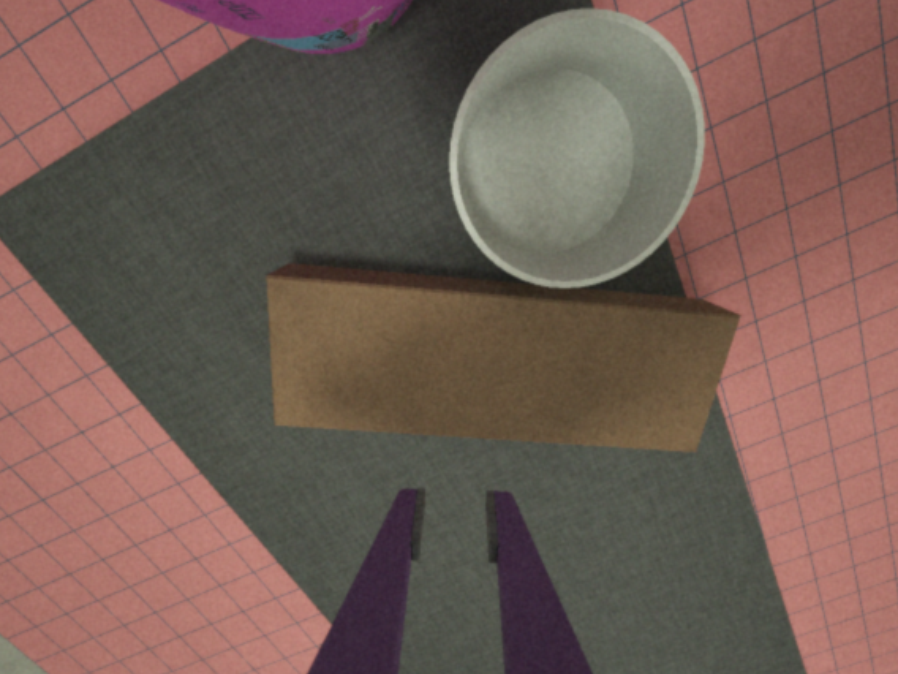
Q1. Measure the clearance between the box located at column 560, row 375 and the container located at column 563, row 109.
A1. 0.7 cm.

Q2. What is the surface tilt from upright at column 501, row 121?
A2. 90 degrees.

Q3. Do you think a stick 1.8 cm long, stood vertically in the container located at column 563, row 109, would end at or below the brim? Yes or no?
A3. Yes.

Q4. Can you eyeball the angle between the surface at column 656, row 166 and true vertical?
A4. 7 degrees.

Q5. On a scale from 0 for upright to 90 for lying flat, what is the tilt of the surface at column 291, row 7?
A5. 5 degrees.

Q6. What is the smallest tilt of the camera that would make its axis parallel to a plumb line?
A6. 19 degrees.

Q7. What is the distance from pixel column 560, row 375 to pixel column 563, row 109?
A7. 8.3 cm.

